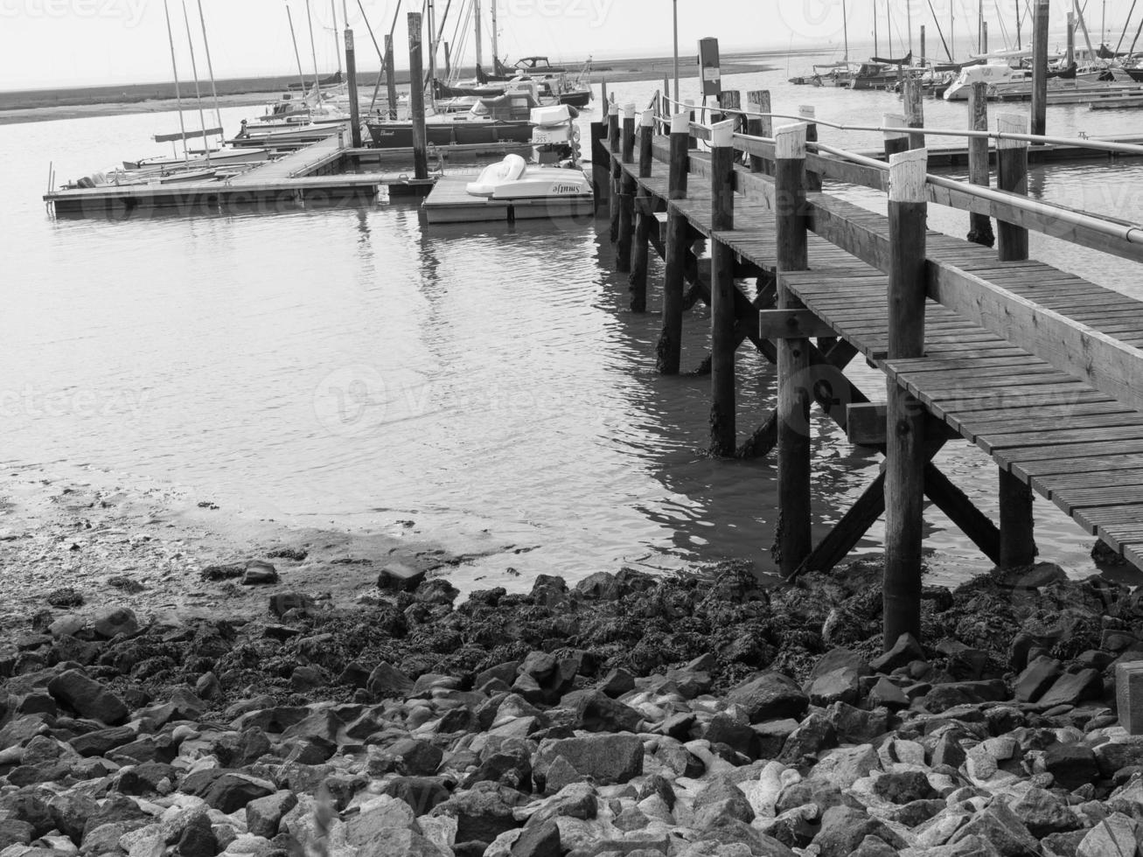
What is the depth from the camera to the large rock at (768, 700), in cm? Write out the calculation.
Edge pixels: (727, 701), (804, 692)
Physical size across the line of sight: about 32.7 cm
Size in the image = sqrt((804 - 727)^2 + (701 - 692)^2) = 78 px
Focal length: about 1290 px
Depth = focal length * physical size / size in the image = 1290 * 32.7 / 78 = 540.8 cm
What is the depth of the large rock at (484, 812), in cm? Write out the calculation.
Edge pixels: (455, 836), (525, 797)
Physical size across the line of sight: about 27.8 cm
Size in the image = sqrt((525 - 455)^2 + (836 - 797)^2) = 80 px
Depth = focal length * physical size / size in the image = 1290 * 27.8 / 80 = 448.3 cm
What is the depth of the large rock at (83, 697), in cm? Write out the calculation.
Edge pixels: (52, 678), (125, 721)
Physical size across the line of sight: about 40.4 cm
Size in the image = sqrt((125 - 52)^2 + (721 - 678)^2) = 85 px
Depth = focal length * physical size / size in the image = 1290 * 40.4 / 85 = 613.1 cm
